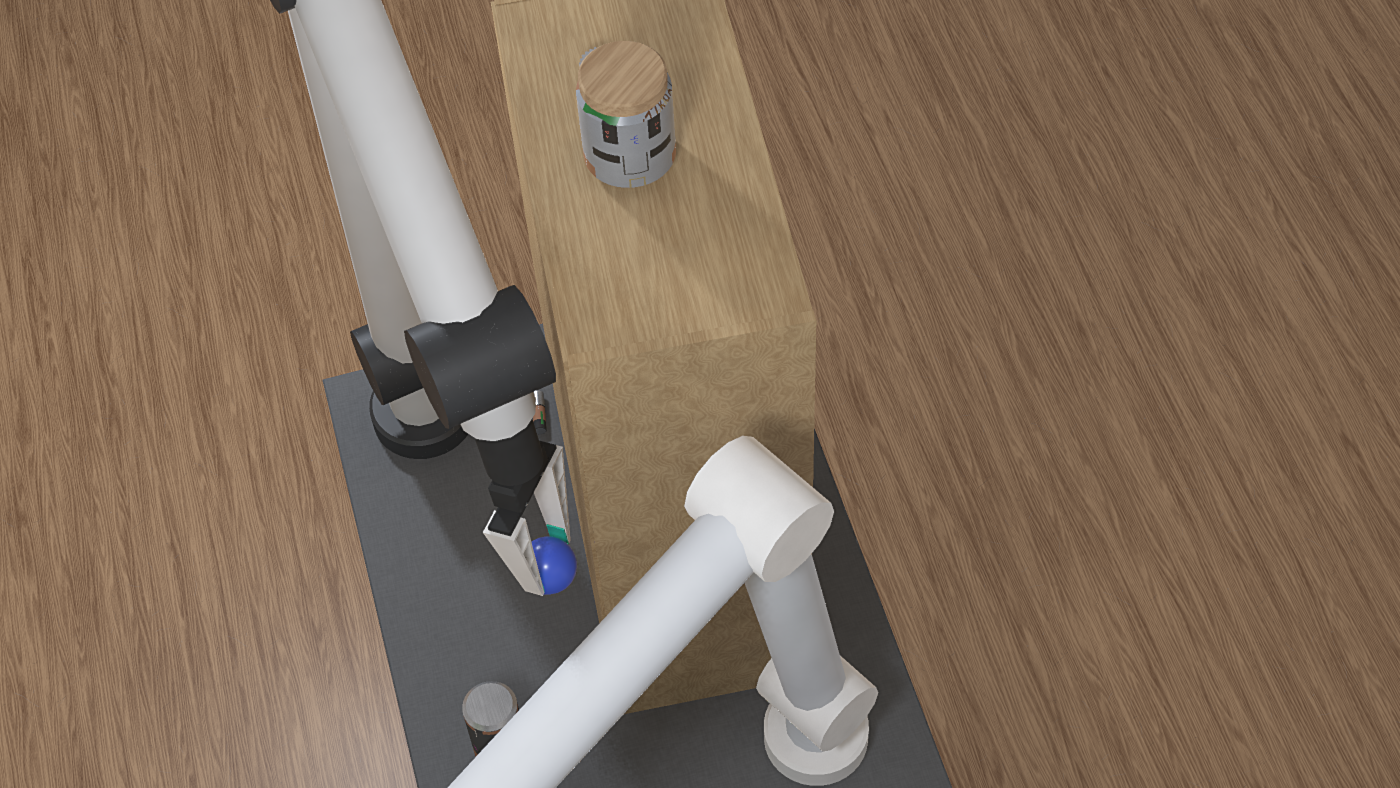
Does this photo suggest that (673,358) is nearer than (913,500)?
Yes

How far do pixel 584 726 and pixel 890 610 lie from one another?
1640mm

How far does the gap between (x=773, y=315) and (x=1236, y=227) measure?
211.5 centimetres

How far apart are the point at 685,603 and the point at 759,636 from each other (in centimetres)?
47.2

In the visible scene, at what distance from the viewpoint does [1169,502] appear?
3330 millimetres

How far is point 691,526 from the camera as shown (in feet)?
5.54

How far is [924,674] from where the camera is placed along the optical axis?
3181mm

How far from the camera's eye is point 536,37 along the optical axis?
1.87 m

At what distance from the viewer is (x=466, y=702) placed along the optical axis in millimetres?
2066

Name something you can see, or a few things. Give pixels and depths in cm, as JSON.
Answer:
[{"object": "ball", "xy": [554, 563], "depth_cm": 195.7}, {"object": "jar", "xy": [626, 114], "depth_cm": 169.3}]

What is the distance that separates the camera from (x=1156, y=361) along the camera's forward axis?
347.6cm

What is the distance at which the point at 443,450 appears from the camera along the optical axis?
2.37 meters

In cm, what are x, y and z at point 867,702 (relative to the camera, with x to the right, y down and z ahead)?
(16.2, 29.8, 207.5)

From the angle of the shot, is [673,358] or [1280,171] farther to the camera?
[1280,171]

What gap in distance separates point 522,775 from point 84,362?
2129mm

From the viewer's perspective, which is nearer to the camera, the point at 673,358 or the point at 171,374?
the point at 673,358

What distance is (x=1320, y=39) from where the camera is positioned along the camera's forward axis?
3.85 m

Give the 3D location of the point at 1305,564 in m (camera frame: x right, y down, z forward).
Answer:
(0.919, 0.259, 3.262)
